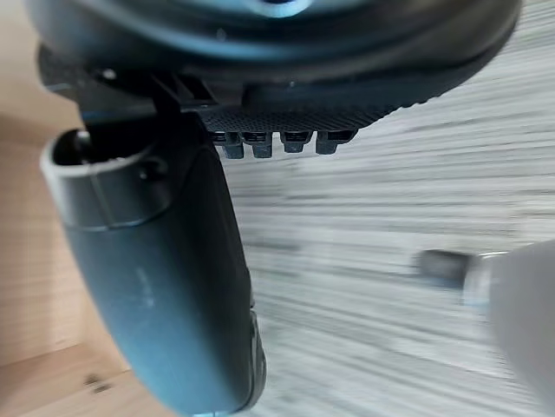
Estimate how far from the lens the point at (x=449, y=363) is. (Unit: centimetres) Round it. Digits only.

48

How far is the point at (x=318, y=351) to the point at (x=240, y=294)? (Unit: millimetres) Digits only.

634

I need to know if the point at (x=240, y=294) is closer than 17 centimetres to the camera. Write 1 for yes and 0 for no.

1

